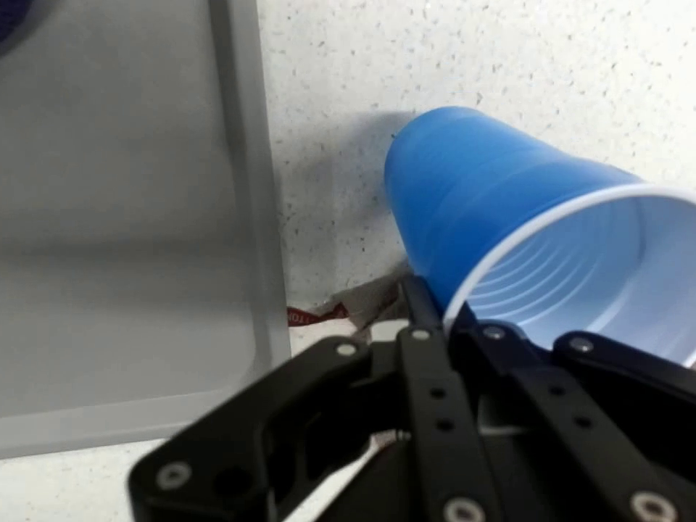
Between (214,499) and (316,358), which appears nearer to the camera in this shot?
(214,499)

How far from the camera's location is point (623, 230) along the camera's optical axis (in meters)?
0.188

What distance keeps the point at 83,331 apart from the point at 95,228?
0.068 metres

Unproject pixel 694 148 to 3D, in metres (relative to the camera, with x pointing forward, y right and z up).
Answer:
(0.302, 0.193, 0.063)

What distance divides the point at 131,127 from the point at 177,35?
48mm

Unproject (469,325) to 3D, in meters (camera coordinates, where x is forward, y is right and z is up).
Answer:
(0.139, 0.031, -0.017)

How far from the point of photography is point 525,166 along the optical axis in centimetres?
15.6

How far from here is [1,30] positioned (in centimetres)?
20.0

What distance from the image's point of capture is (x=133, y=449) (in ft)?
1.156

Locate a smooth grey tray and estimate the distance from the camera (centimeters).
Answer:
(80, 196), 25.4 centimeters

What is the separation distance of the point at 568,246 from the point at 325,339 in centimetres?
12.5

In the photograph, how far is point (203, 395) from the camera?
1.087 ft

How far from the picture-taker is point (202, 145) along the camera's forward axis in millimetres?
252

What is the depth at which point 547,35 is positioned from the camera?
0.256m

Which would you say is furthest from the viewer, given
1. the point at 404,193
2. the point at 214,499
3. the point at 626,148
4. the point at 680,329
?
the point at 626,148

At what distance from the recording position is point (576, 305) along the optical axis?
202 mm

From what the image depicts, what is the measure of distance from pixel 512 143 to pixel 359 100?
10.1 centimetres

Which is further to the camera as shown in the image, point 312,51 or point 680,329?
point 312,51
